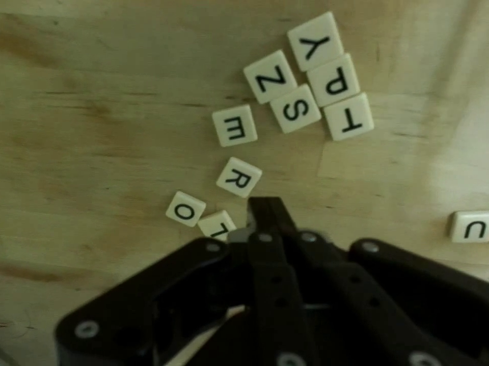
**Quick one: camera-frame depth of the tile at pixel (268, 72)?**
roughly 0.166 m

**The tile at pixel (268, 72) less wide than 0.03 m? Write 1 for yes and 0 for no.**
1

